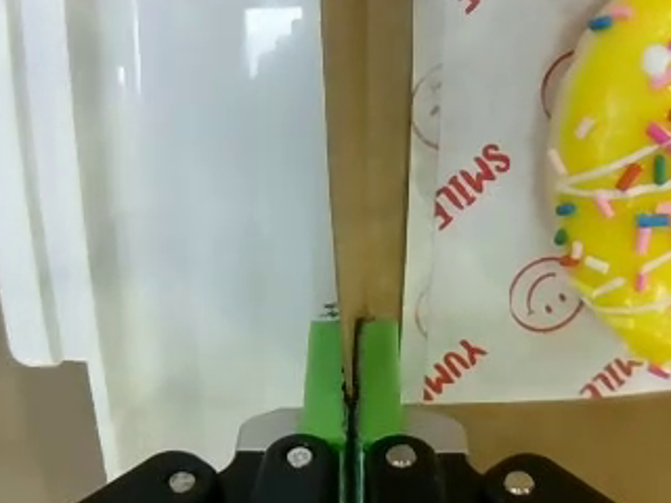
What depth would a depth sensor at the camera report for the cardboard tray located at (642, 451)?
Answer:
16.2 cm
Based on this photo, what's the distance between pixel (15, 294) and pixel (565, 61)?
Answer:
11.9 cm
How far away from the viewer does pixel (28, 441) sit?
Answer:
18.9 cm
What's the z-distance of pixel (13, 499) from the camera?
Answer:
19.7 cm
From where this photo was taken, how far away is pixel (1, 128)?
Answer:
13.0 cm
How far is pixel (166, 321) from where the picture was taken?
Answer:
16.6 cm
